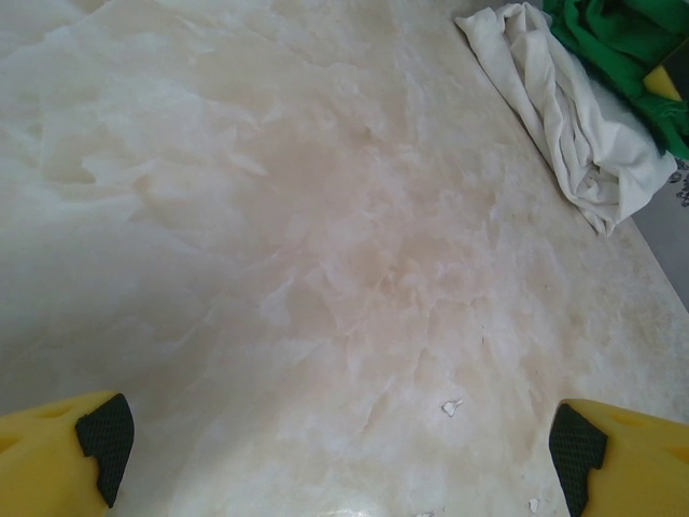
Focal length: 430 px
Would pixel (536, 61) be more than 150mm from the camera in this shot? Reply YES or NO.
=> YES
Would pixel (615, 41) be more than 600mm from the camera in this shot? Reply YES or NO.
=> NO
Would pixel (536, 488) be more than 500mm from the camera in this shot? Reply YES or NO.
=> NO
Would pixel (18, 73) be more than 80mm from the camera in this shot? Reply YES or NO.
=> YES
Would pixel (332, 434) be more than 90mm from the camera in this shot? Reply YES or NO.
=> YES
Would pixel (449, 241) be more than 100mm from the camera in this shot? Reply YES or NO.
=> YES
